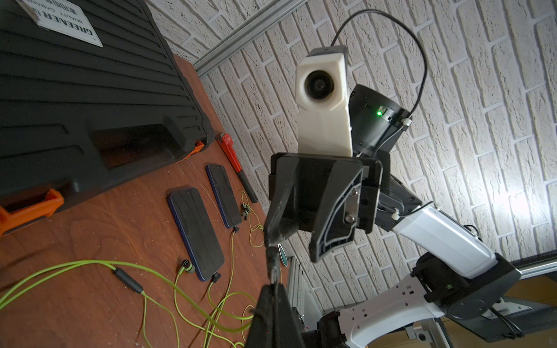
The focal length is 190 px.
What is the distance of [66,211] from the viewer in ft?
0.625

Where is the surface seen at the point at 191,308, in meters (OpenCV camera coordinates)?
(-0.115, 0.169, 0.270)

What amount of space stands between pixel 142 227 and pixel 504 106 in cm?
89.9

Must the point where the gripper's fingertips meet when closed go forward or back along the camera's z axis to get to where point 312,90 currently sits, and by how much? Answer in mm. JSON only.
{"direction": "forward", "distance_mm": 69}

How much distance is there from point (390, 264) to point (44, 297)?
841 millimetres

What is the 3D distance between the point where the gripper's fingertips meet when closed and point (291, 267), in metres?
0.624

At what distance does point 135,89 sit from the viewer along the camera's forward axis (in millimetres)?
229

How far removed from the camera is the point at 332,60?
14.7 centimetres

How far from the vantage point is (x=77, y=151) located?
0.489 feet

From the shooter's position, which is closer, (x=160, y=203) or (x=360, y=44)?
(x=160, y=203)

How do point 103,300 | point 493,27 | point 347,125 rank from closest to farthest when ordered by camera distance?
point 347,125 → point 103,300 → point 493,27

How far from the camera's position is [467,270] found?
33.0cm

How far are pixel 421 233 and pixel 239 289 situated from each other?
0.334 m

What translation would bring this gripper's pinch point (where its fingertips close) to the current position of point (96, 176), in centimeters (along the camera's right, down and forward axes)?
(-14.4, -5.2, 6.2)

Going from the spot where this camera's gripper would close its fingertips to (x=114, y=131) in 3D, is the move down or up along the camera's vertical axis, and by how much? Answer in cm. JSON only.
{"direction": "up", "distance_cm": 9.5}

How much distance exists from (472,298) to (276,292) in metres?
0.444

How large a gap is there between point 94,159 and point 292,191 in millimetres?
164

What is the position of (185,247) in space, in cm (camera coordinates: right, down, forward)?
(-14.0, 10.1, 30.5)

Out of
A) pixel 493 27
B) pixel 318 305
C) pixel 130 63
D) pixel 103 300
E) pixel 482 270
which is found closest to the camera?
pixel 103 300

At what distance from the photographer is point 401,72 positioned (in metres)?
0.570

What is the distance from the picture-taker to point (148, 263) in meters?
0.243

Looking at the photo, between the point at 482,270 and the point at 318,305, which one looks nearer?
the point at 482,270

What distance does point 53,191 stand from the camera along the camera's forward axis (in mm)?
134

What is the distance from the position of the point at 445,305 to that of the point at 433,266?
0.062 metres

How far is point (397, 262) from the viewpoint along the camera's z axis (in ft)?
2.293

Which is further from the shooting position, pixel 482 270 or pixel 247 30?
pixel 247 30

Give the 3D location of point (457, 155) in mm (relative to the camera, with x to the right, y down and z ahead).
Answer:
(554, -66, 588)
